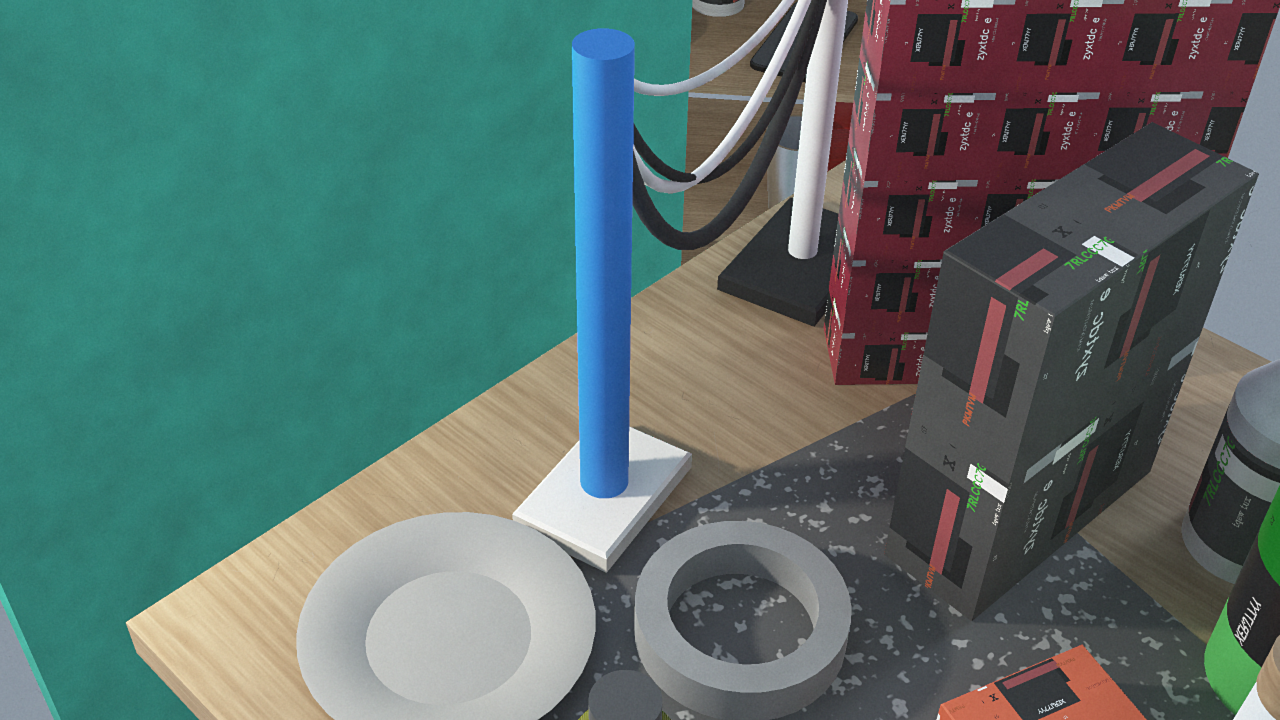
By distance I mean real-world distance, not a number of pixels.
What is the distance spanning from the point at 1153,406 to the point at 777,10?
29.0cm

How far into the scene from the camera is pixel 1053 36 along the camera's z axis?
28.20 inches

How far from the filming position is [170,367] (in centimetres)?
91.0

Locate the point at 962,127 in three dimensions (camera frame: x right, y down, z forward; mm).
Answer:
(169, -122, 750)

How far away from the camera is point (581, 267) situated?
678 millimetres

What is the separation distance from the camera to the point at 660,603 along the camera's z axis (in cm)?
71.4

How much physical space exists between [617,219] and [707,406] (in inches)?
8.93

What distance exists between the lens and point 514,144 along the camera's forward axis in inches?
41.34

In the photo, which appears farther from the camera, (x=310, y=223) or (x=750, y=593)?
(x=310, y=223)

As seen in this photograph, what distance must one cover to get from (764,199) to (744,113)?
37.05 inches

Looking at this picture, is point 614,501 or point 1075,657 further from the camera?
point 614,501

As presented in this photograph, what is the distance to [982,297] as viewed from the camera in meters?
0.628

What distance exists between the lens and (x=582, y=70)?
1.986ft

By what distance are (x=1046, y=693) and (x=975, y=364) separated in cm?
16.1

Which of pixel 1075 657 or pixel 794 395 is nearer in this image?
pixel 1075 657

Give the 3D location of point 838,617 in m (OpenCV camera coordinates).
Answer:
(0.098, 0.128, 0.709)

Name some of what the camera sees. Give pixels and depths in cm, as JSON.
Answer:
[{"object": "box", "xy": [1059, 360], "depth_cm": 63.1}, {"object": "plate", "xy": [446, 623], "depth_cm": 72.8}]

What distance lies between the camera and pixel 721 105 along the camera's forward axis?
1.865 metres
